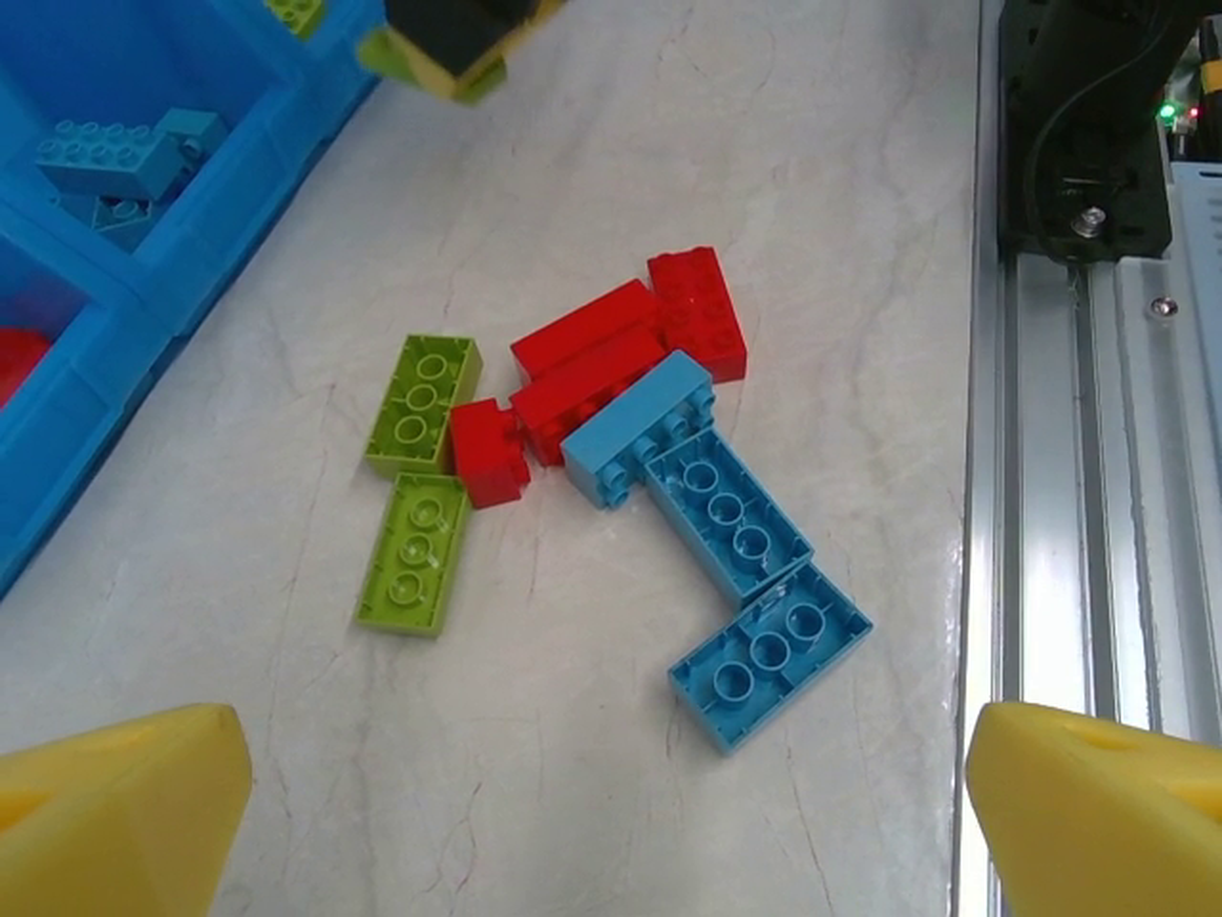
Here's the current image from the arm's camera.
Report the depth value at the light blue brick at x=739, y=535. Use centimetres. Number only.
27.1
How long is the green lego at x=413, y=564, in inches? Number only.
2.5
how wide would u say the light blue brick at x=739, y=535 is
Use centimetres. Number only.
3.4
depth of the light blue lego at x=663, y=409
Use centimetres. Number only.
28.8
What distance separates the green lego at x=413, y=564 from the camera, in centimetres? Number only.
28.9
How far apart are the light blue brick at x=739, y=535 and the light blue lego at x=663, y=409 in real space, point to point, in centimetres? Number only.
5.6
